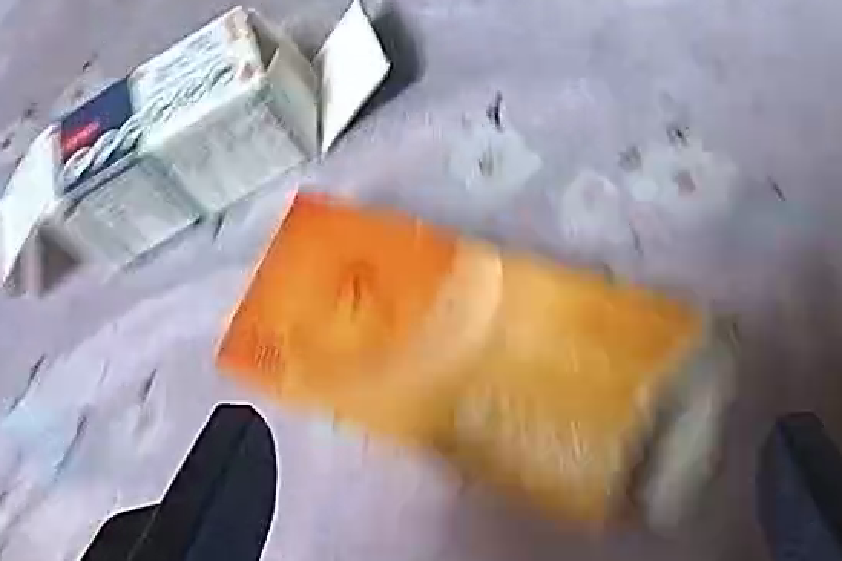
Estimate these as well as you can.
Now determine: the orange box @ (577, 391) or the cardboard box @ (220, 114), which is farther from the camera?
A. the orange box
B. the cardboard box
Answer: B. the cardboard box
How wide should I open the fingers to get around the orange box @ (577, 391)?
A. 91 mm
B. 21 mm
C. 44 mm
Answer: C. 44 mm
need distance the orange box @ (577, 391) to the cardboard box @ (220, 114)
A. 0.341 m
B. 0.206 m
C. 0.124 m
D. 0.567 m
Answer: C. 0.124 m
